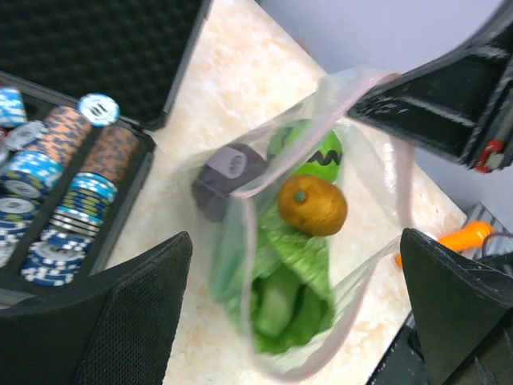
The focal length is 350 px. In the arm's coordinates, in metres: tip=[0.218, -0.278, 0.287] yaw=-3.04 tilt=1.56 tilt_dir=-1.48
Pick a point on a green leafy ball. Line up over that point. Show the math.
Green leafy ball: pixel (321, 166)
Going straight down, the gripper lands at: (183, 369)
Error right in the image ≈ 0.047 m
Error up in the image ≈ 0.110 m
Image right, in the arm's axes = (cos(yaw), sin(yaw)) = (cos(-3.04), sin(-3.04)) = (-0.995, -0.101)
Image up, in the arm's axes = (-sin(yaw), cos(yaw)) = (0.101, -0.995)
Move = error right · image right + error up · image up = 0.047 · (-0.995, -0.101) + 0.110 · (0.101, -0.995) = (-0.036, -0.114) m
Goal = tip + move = (0.218, -0.278) + (-0.036, -0.114) = (0.182, -0.392) m
Distance to move = √((-0.036)² + (-0.114)²) = 0.120 m
Lined up already (within 0.02 m)? 0.120 ≥ 0.02, so no
